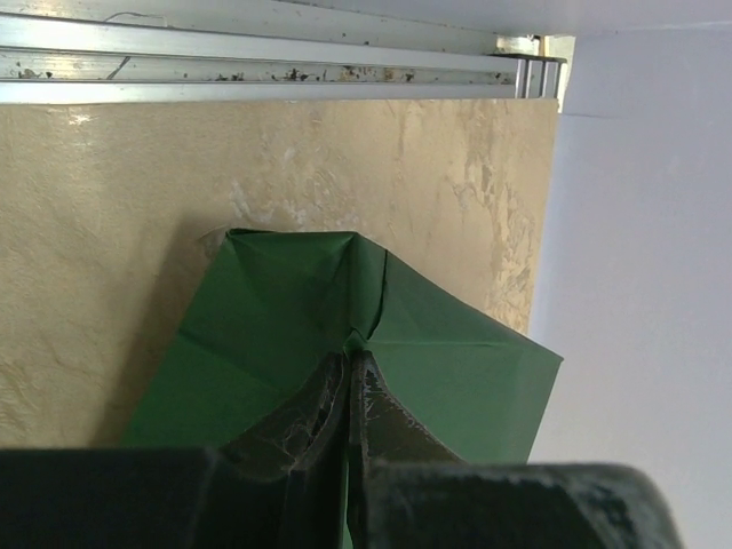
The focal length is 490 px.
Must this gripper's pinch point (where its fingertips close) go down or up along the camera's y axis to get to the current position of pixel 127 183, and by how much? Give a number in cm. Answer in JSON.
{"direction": "up", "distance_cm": 5.7}

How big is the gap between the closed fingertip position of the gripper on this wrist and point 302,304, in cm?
4.2

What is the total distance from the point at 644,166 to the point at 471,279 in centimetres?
17.7

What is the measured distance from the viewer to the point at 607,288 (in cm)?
43.8

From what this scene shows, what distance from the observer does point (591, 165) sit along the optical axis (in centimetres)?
42.4

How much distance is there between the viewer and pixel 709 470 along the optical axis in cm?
41.2

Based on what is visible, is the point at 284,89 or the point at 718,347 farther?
the point at 718,347

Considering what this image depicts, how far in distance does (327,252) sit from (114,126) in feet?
0.276

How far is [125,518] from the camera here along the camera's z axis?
0.099ft

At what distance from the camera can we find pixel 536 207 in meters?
0.421

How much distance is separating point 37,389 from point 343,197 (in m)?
0.152

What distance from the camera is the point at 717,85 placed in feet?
1.156

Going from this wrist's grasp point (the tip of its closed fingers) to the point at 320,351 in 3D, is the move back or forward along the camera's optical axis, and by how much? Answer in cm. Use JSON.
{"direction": "forward", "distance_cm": 2.5}

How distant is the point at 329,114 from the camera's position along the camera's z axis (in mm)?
231

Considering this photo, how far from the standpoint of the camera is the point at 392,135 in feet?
0.875

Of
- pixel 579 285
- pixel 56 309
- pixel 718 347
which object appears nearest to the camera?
pixel 56 309

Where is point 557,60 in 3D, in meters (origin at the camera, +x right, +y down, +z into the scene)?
(0.164, -0.183, 0.417)

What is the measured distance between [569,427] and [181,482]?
53.3cm

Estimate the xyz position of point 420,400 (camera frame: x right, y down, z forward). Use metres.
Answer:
(0.020, 0.047, 0.183)

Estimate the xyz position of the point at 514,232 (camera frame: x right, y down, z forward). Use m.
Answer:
(0.121, -0.034, 0.401)

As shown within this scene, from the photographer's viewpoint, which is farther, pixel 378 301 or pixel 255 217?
pixel 255 217

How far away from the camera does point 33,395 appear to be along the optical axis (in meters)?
0.169

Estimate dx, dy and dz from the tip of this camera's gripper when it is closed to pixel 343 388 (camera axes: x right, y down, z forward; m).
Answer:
(-0.001, 0.000, -0.038)

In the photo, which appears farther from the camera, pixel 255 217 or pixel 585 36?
pixel 585 36

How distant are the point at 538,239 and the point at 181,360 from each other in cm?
34.2

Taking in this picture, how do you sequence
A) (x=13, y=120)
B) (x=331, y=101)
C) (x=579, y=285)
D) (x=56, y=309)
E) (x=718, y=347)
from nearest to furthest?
1. (x=13, y=120)
2. (x=56, y=309)
3. (x=331, y=101)
4. (x=718, y=347)
5. (x=579, y=285)

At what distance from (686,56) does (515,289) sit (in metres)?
0.219
